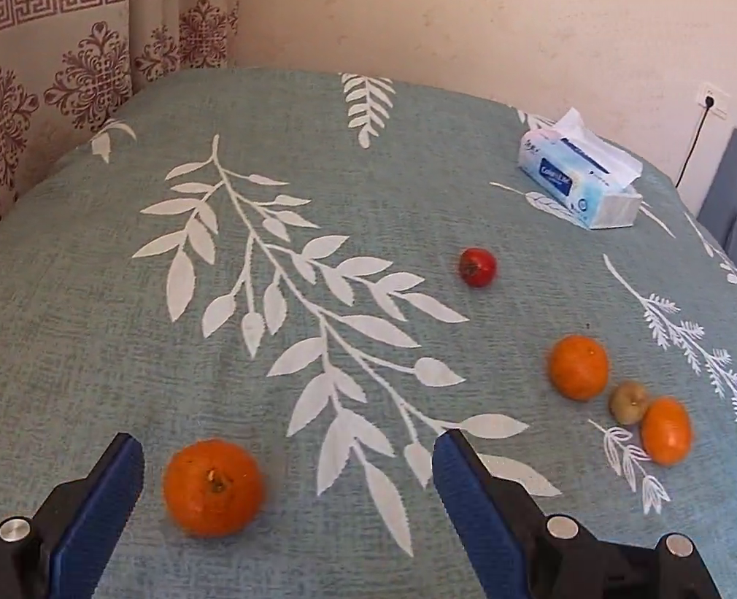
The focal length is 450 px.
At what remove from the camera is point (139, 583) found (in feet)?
0.41

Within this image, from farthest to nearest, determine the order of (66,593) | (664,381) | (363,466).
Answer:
(664,381) > (363,466) > (66,593)

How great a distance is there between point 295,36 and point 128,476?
3.767ft

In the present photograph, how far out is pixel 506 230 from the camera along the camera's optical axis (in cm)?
36.4

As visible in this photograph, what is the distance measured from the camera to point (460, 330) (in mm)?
271

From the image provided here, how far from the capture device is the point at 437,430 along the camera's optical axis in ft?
0.71

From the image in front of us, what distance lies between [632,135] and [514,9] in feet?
1.84

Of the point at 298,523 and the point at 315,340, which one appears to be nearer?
the point at 298,523

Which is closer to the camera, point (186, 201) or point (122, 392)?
point (122, 392)

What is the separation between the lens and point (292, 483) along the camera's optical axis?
0.18 meters

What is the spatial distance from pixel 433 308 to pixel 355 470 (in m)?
0.12

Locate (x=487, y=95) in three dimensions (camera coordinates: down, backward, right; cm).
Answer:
(-55.7, -112.3, 34.5)

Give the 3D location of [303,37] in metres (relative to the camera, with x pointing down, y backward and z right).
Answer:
(-0.665, -0.993, -0.136)

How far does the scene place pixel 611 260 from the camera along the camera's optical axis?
1.235 feet

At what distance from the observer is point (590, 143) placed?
43.4cm

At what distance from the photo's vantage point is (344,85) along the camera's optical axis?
1.644 ft

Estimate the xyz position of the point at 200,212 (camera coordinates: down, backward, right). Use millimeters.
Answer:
(-61, -290, -114)

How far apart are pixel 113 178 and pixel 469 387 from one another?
0.30 metres

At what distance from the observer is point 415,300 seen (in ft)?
0.93

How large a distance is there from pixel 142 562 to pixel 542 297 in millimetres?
298

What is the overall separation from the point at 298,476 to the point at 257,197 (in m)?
0.21

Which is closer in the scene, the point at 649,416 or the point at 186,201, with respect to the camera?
the point at 649,416

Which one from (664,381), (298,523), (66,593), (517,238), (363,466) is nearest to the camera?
(66,593)
